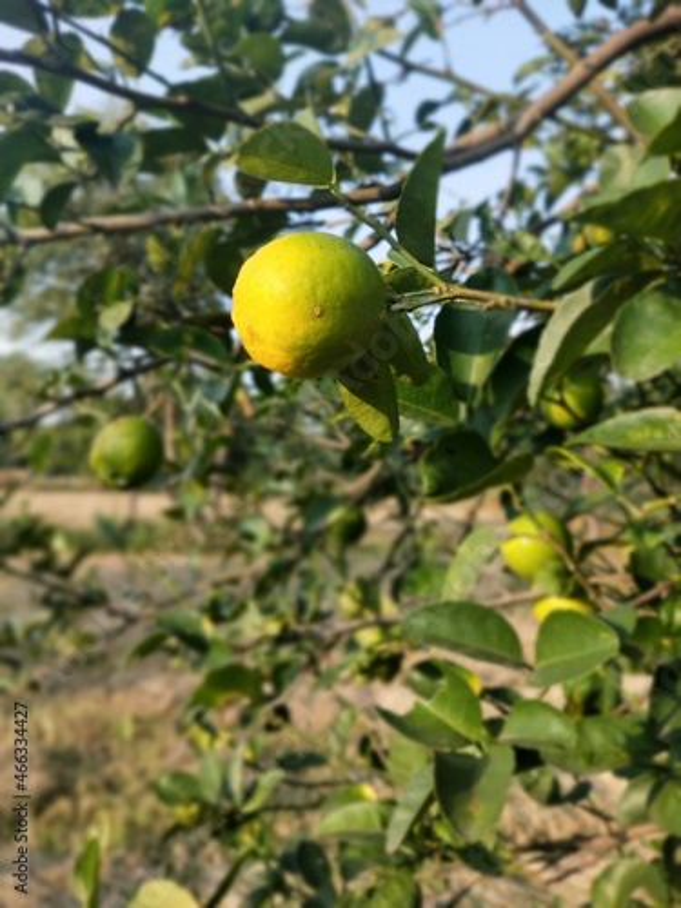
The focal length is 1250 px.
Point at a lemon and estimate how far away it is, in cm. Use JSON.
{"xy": [307, 304], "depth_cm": 37.0}
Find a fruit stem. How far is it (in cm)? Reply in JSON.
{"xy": [436, 280], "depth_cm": 40.1}
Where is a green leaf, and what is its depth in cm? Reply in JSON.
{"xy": [422, 202], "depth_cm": 41.9}
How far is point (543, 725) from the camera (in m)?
0.547
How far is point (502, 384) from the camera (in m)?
0.612
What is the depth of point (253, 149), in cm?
40.2
